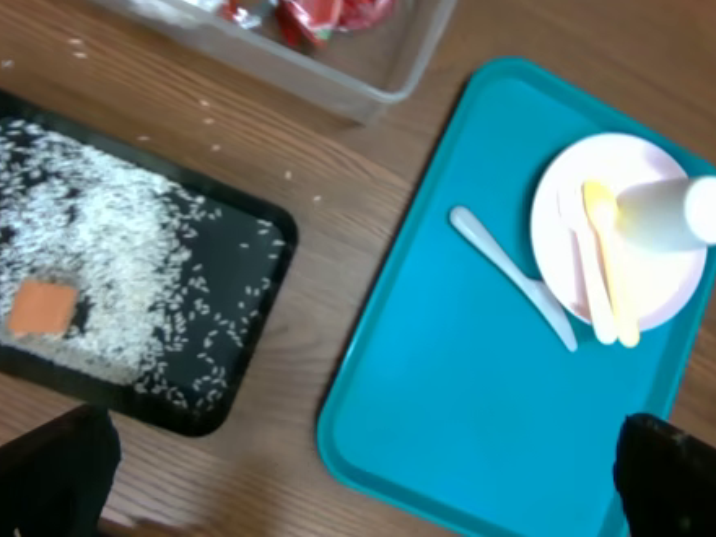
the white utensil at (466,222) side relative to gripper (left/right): right
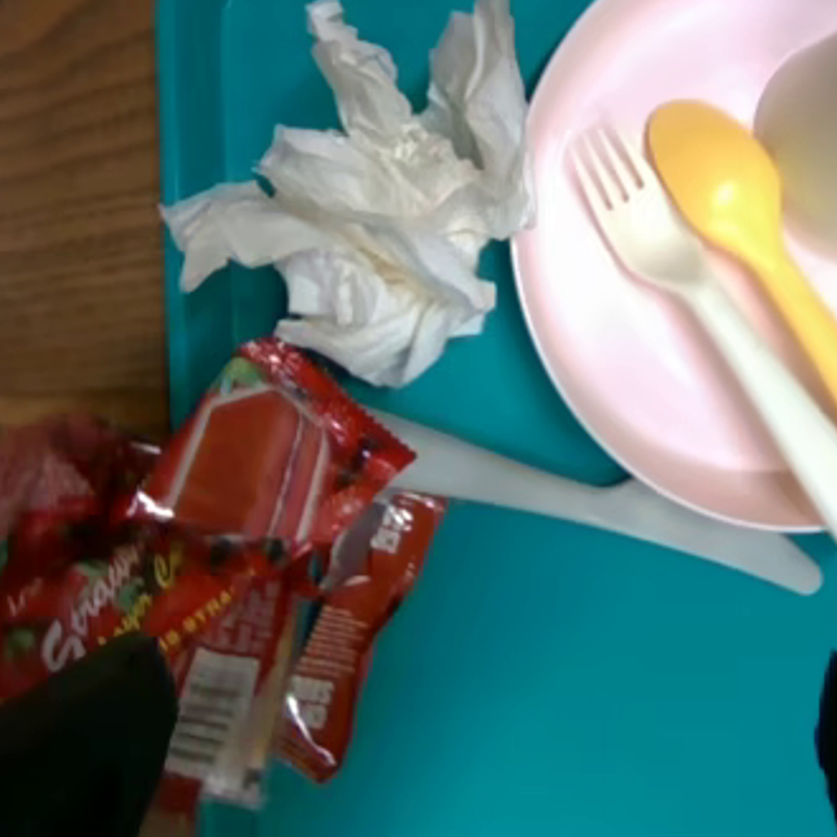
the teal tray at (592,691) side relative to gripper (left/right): right
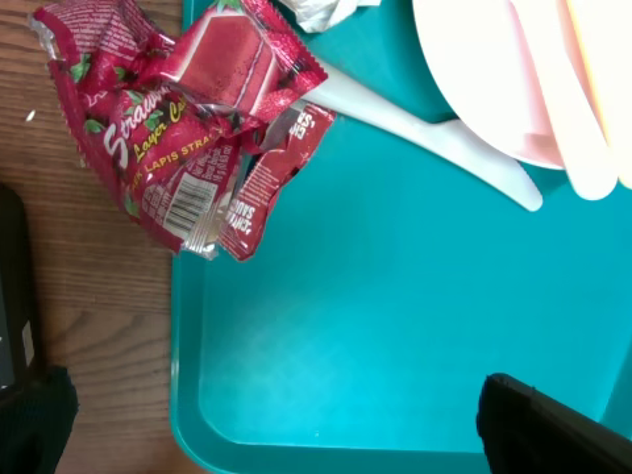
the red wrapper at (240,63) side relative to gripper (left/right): left
